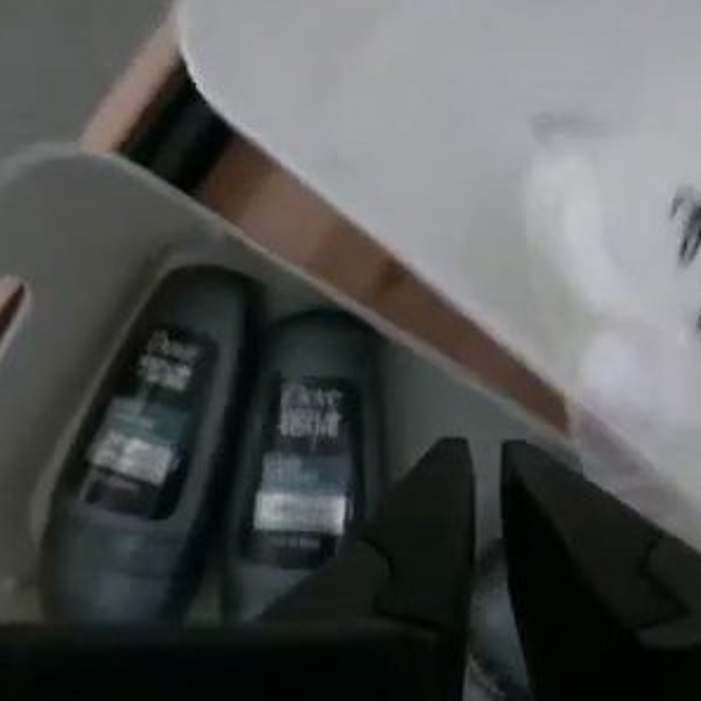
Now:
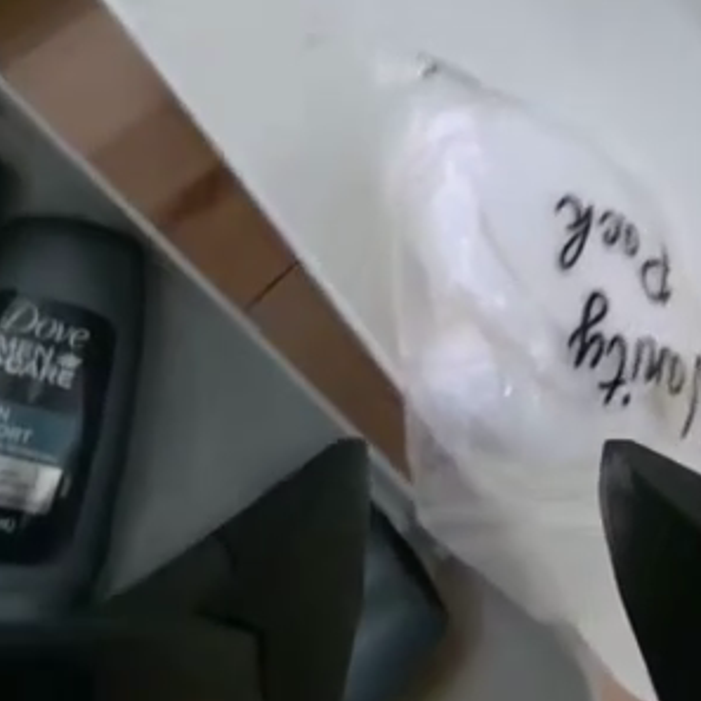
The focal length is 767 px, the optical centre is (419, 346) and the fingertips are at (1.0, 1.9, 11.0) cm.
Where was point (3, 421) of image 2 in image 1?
[298, 470]
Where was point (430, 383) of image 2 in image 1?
[583, 380]
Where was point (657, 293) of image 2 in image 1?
out of view
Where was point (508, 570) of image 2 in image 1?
[679, 518]
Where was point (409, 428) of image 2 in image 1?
[572, 418]
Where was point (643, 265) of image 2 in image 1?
out of view
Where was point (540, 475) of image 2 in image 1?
[696, 436]
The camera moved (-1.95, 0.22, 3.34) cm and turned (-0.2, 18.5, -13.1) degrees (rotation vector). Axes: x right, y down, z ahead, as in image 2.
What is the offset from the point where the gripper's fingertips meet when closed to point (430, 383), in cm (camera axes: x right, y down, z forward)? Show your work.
In image 1: (583, 380)
Lens distortion: small
Corrected for the turn = (583, 380) rotated by (0.2, -18.5, 13.1) degrees = (323, 384)
Parallax in x = 323 - 430 = -107 px
Pixels from centre = 323 - 419 = -96 px
Depth = (focal length * move right - pixels from centre * move ahead) / parallax = (767 * (-1.95) - (-96) * 3.34) / (-107) = (-1495.65 - (-320.64)) / (-107) = -1175.01 / (-107) = 11.0 cm
Right of the camera = (x - centre x) * depth / focal length = (430 - 419) * 11.0 / 767 = 0.2 cm
Down from the camera = (y - centre y) * depth / focal length = (383 - 346) * 11.0 / 767 = 0.5 cm
Offset = (right, down, depth) - fingertips = (0.2, 0.5, 11.0) - (1.0, 1.9, 11.0) = (-0.8, -1.4, 0.0) cm
Would closing now pinch that exact spot? maybe
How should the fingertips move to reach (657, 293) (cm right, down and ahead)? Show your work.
In image 1: out of view, so can't triangulate
Estimated depth ~ 14.5 cm
Right of the camera = (x - centre x) * depth / focal length = (657 - 419) * 14.5 / 767 = 4.5 cm
Down from the camera = (y - centre y) * depth / focal length = (293 - 346) * 14.5 / 767 = -1.0 cm
Offset = (right, down, depth) - fingertips = (4.5, -1.0, 14.5) - (1.0, 1.9, 11.0) = (3.5, -2.9, 3.5) cm
Would closing now pinch that exact spot? no
